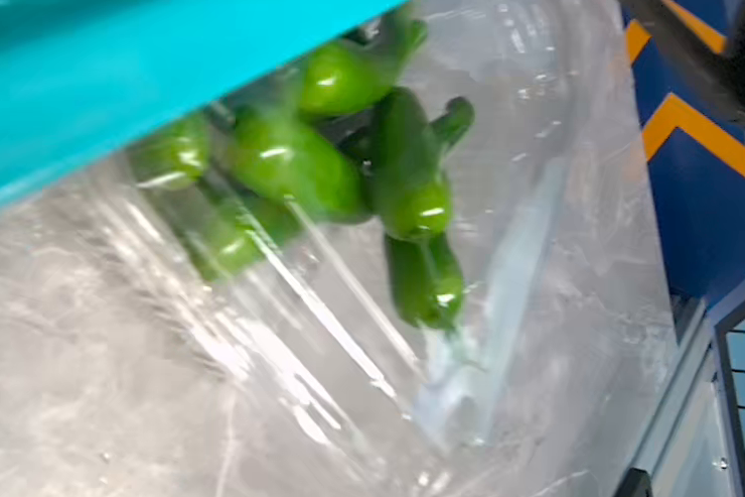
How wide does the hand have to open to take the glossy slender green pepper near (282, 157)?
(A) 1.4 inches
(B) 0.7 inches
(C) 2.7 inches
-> B
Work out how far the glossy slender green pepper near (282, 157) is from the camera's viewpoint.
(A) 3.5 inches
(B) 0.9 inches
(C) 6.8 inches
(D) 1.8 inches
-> C
